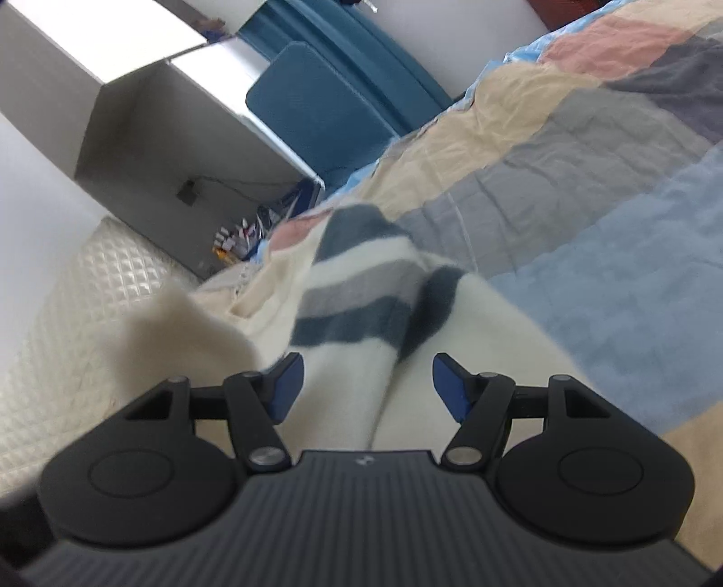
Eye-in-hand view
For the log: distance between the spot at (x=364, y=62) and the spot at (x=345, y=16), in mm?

~304 mm.

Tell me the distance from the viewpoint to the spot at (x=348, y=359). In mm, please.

~278 mm.

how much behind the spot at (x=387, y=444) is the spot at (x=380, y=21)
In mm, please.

~1217 mm.

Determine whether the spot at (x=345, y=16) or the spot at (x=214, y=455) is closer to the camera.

The spot at (x=214, y=455).

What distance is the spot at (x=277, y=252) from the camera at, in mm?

~530 mm.

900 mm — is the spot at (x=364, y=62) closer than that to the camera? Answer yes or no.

No.

